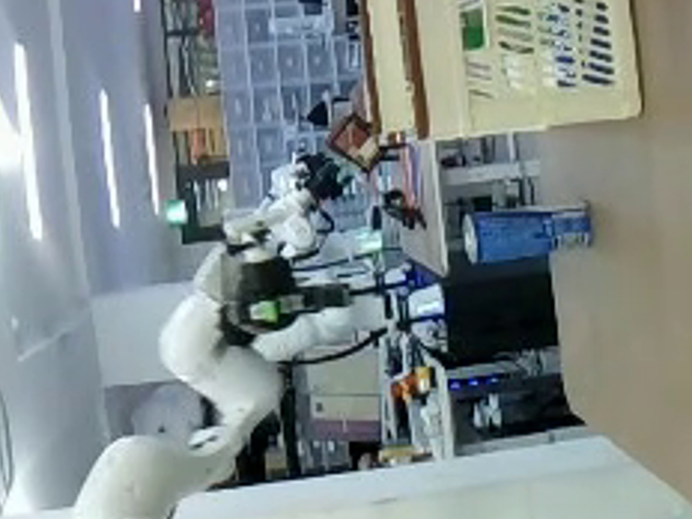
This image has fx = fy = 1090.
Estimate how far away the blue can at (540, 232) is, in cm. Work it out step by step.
Real size: about 12.7 cm
Edge pixels: (463, 239), (590, 229)
Size in pixels = sqrt((590 - 463)^2 + (239 - 229)^2) = 127 px
Distance = focal length * real size / size in pixels = 1090 * 12.7 / 127 = 109.0 cm
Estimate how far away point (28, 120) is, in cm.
436.0
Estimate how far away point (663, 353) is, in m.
0.925
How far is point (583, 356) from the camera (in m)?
1.185
